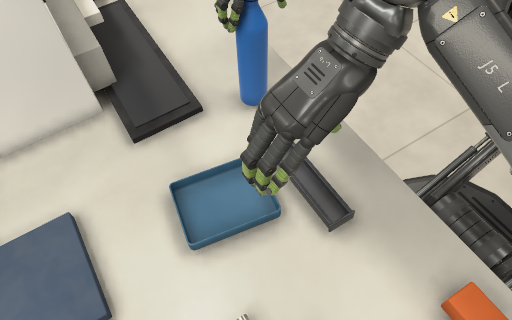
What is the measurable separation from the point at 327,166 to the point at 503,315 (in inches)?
14.95

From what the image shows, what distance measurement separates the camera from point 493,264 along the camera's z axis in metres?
1.069

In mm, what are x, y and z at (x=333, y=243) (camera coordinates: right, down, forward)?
(139, 150, 717)

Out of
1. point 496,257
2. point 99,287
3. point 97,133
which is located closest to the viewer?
point 99,287

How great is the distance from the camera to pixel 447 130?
5.768 ft

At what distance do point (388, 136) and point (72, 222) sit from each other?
1.391 metres

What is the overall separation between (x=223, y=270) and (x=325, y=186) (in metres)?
0.246

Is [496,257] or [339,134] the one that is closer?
[339,134]

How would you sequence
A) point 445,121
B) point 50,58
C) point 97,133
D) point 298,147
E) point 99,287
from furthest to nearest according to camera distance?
point 445,121
point 97,133
point 50,58
point 99,287
point 298,147

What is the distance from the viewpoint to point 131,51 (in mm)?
1005

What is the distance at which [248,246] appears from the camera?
72.2cm

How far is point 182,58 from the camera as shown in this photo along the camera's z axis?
1.016 metres

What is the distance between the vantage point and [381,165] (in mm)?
804

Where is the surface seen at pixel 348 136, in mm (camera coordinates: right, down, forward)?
(197, -50, 849)

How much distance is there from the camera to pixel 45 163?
0.852 meters

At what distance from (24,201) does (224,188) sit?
1.324 ft

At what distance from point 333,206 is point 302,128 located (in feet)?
1.347

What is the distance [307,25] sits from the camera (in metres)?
2.213

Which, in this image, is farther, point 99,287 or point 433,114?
point 433,114

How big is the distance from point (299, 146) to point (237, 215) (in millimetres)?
405

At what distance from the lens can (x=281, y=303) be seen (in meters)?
0.663

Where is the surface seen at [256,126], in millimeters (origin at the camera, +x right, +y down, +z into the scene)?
(1, -35, 413)

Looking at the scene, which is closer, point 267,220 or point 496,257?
point 267,220
